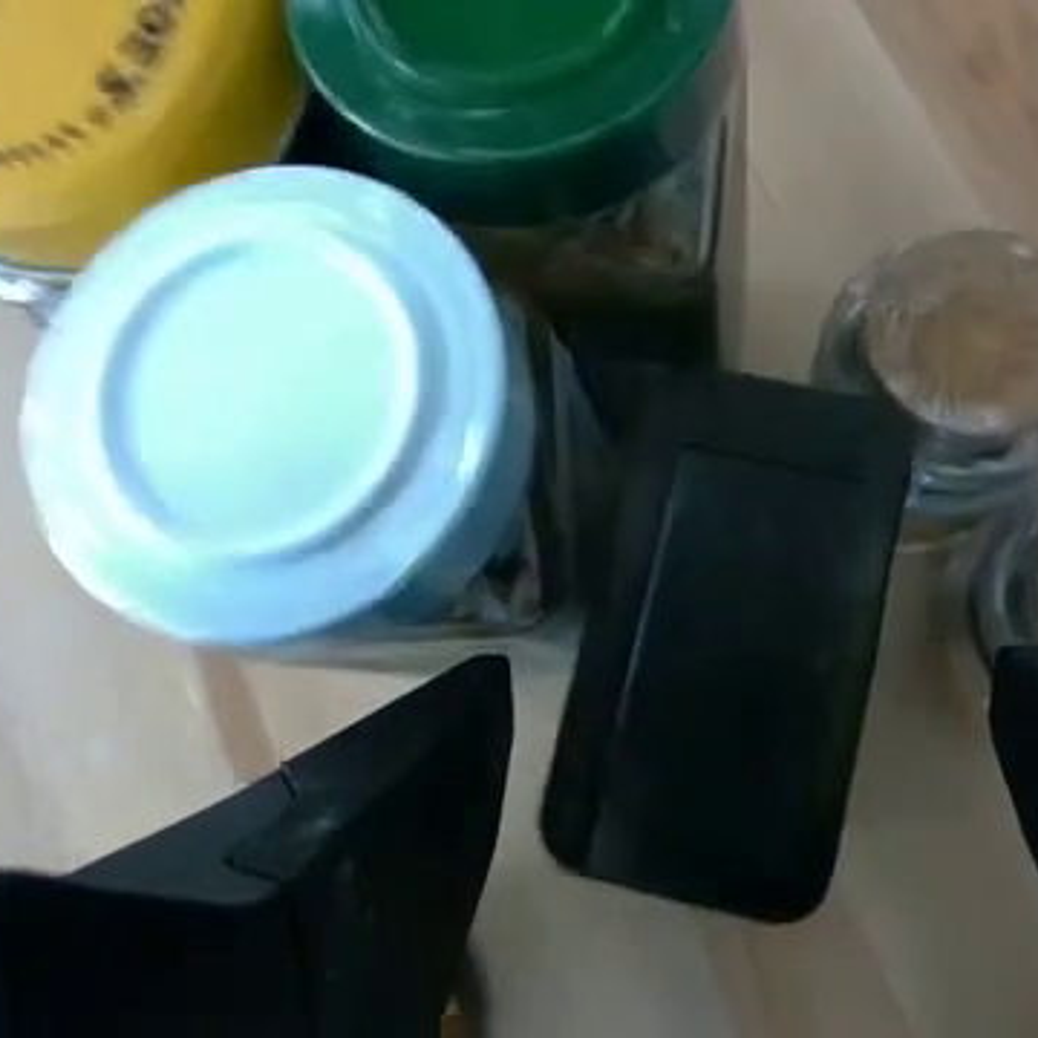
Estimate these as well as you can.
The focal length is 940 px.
Input: left or right: which way does the green-lidded jar seen at 508,87 go to reach the white-lidded jar seen at 272,407?
(1) right
(2) left
Output: (2) left
Input: Given that the yellow-lidded jar seen at 41,113 won't move, must the white-lidded jar seen at 272,407 go left or right to reach it?
(1) right
(2) left
Output: (2) left
Input: Given that the black tin seen at 719,650 won't move, must the green-lidded jar seen at 508,87 go left or right to reach it?
(1) right
(2) left
Output: (1) right
